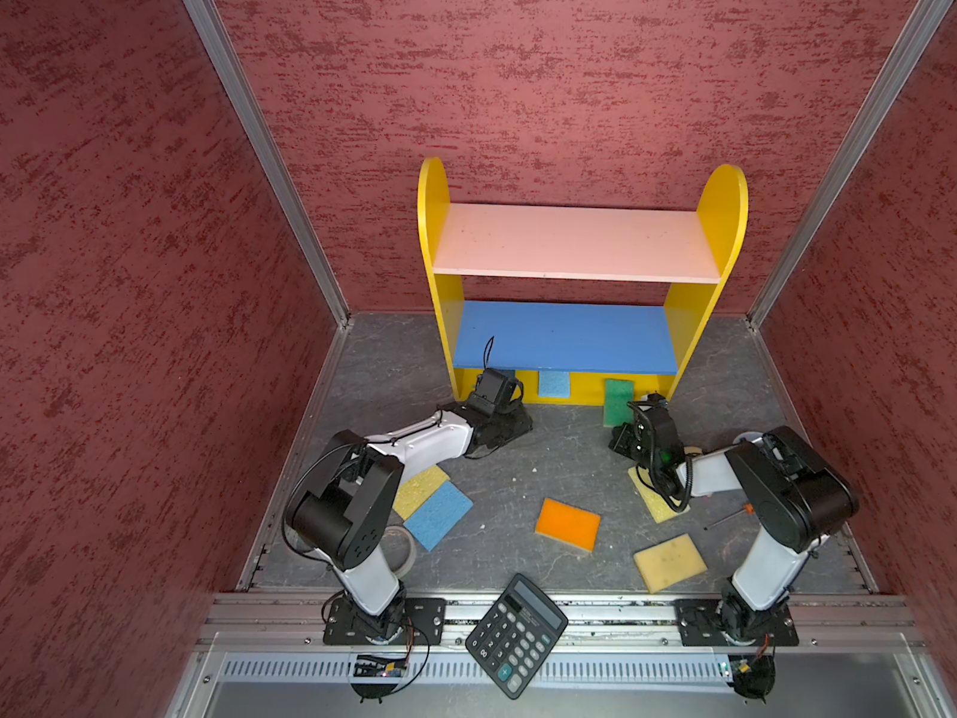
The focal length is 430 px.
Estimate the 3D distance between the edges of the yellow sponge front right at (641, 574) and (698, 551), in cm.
11.7
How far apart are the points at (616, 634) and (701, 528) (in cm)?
26.4
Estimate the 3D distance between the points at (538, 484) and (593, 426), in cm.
19.3
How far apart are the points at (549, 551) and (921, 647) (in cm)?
65.5
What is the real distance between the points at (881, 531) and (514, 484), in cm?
71.8
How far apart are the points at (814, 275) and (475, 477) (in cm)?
92.8
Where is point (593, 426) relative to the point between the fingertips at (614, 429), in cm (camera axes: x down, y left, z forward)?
-0.4, 4.7, 1.0
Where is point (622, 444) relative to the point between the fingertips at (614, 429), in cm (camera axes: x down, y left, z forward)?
1.4, 0.3, -10.6
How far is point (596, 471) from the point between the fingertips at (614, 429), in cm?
11.2
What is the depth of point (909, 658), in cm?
72.7
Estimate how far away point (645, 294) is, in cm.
121.5
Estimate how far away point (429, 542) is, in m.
0.828
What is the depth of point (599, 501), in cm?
89.9
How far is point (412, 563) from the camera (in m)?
0.807
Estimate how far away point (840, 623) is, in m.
0.769
